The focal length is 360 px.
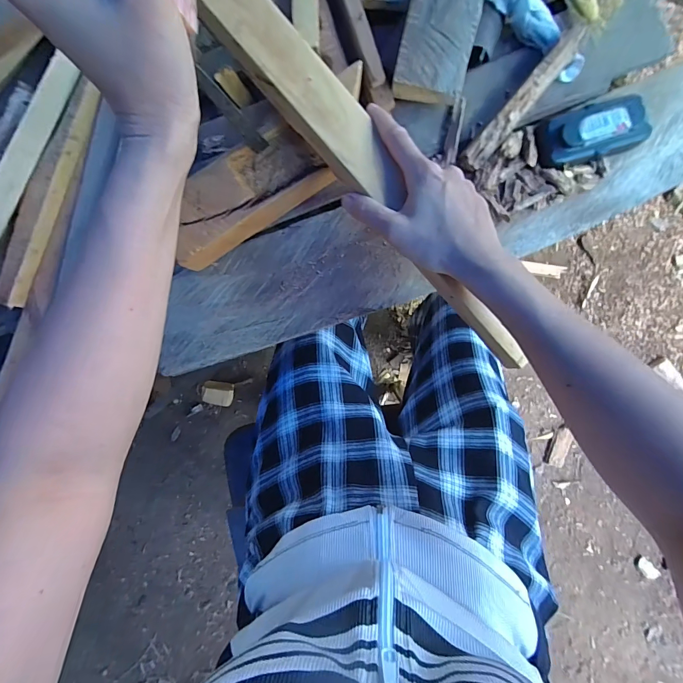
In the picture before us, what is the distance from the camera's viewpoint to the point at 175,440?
3.553ft

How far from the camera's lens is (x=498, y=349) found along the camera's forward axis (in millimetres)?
328

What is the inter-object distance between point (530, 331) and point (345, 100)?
239 mm

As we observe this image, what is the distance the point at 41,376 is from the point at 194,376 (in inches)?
37.03

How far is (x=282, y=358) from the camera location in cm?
50.3

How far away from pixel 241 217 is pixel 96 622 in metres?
1.36

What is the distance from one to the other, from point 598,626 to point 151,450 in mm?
1389

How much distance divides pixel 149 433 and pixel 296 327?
903 millimetres

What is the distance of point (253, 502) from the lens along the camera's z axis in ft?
1.40

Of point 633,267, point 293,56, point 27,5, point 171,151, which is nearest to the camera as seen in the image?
point 27,5

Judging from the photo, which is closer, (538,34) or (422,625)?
(422,625)

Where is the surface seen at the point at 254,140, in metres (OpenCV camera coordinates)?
(-0.076, -0.177, 0.321)

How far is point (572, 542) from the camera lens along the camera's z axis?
3.473 ft

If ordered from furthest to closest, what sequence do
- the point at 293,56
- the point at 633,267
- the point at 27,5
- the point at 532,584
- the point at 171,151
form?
1. the point at 633,267
2. the point at 532,584
3. the point at 293,56
4. the point at 171,151
5. the point at 27,5

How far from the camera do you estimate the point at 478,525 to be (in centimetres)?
34.2

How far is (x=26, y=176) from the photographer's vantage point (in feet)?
1.20

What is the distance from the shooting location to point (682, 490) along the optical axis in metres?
0.20

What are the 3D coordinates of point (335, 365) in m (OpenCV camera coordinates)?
(-0.008, 0.031, 0.475)

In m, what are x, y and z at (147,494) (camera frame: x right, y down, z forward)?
(-0.580, 0.457, 1.087)

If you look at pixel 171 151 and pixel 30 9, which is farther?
pixel 171 151

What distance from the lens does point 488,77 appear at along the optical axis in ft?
1.21

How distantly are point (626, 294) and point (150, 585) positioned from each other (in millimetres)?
1617

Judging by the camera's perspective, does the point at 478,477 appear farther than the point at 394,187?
Yes
